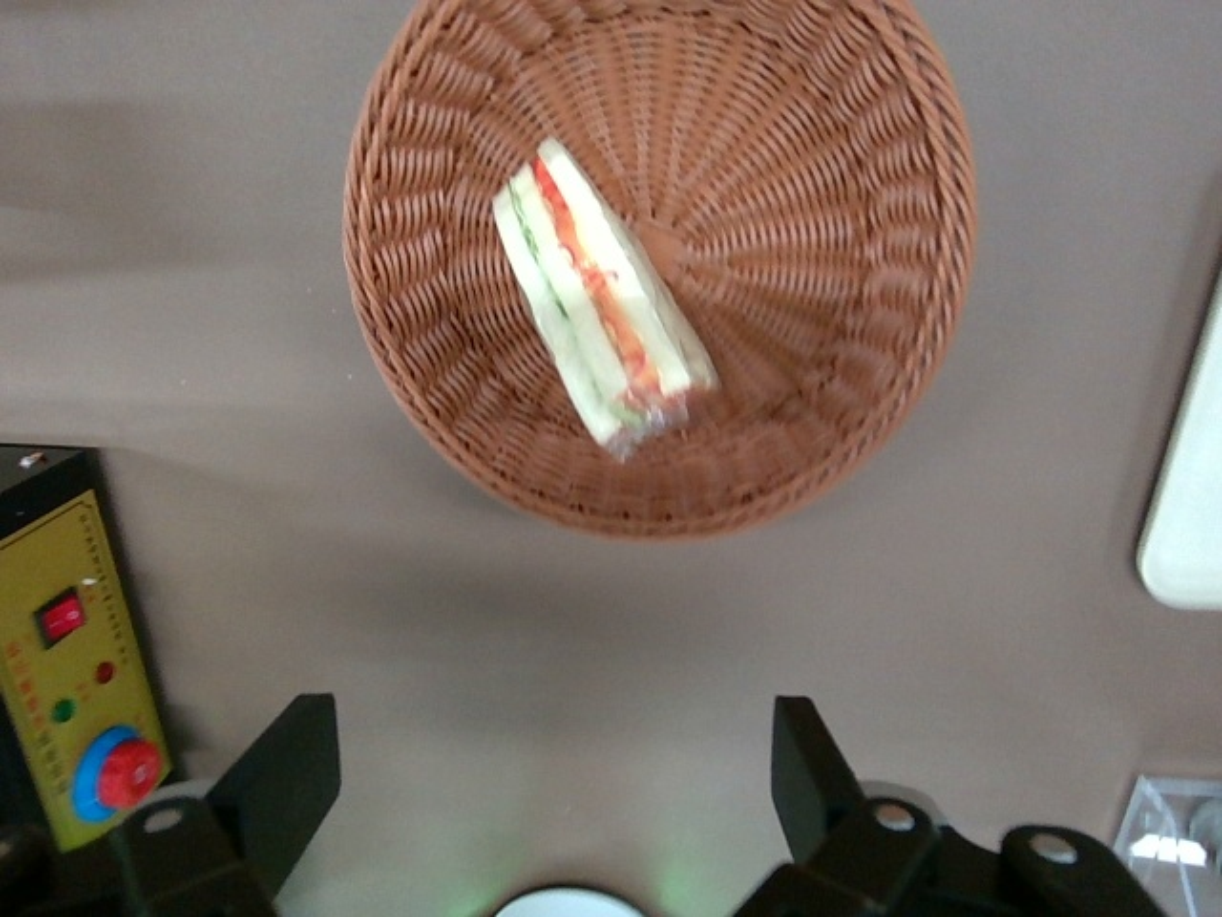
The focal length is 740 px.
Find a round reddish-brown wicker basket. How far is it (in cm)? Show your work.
Pixel: (841, 402)
Opposite edges: (346, 269), (969, 269)
Span in the image = 969 - 346 = 623 px
Actual span ≈ 29.4 cm
Distance from the camera = focal length × actual span / span in the image = 740 × 29.4 / 623 = 34.9 cm
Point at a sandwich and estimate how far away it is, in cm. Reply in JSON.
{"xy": [596, 295], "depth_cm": 31.6}
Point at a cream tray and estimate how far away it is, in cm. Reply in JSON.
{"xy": [1188, 480], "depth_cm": 42.4}
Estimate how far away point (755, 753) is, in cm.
52.6
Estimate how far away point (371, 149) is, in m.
0.336
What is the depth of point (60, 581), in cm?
43.8
